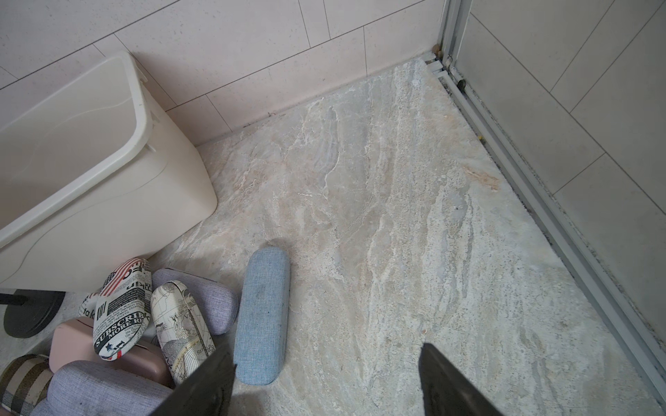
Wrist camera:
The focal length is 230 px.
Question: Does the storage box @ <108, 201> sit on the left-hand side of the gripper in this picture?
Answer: yes

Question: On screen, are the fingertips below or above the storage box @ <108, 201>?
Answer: below

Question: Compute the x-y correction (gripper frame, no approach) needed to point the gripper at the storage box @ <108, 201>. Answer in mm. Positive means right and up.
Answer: -281, -27

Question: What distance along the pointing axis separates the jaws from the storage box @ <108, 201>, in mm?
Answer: 217

